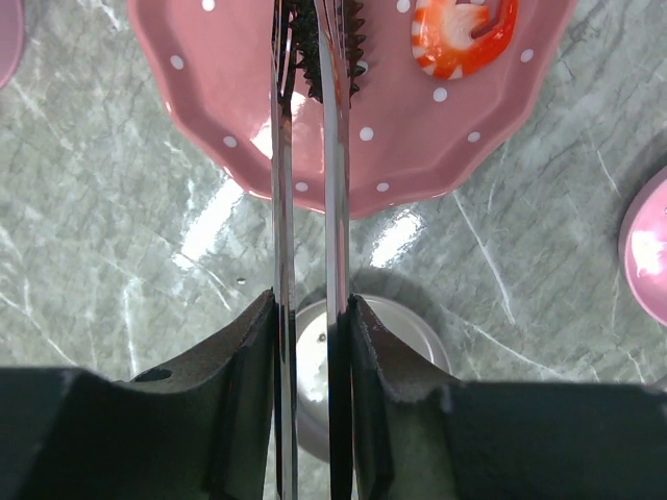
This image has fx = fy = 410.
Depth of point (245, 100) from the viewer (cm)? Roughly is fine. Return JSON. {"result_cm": 21}
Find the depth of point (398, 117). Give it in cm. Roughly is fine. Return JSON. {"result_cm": 21}
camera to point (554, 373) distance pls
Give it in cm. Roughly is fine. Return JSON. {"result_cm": 27}
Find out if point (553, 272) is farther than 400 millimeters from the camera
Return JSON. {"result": false}
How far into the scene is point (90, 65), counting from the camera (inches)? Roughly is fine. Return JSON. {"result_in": 9}
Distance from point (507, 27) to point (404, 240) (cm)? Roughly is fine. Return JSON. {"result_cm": 12}
